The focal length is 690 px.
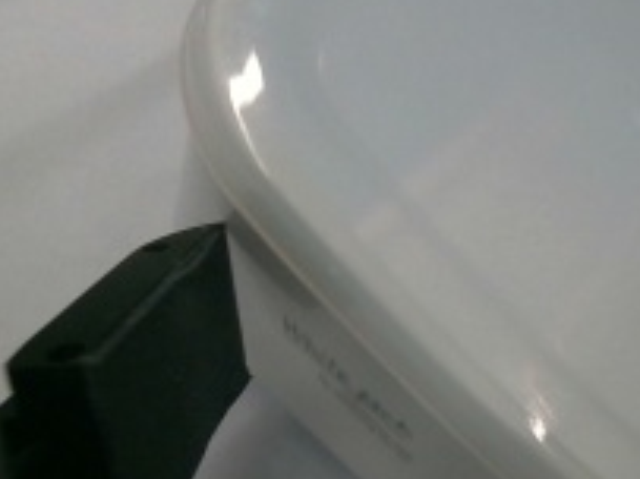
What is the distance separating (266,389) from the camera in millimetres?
146

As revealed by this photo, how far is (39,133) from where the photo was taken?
0.17 m

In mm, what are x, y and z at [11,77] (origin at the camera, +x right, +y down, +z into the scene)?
(-70, -37, 179)

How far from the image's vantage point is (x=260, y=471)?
13.8cm

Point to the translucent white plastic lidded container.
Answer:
(490,222)

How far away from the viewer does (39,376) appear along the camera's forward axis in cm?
7.3

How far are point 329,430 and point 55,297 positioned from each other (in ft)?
0.20

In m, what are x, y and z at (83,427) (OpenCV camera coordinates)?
(-0.023, 0.019, 0.073)

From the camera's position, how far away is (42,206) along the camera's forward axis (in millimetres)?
162

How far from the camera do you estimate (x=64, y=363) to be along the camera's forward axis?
0.237 feet

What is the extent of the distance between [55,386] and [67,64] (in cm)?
13.0

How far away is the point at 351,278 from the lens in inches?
3.54

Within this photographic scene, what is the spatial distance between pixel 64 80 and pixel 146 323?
11.7 cm

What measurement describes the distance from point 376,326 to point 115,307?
0.03m

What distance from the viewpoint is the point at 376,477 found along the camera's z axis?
0.439 feet
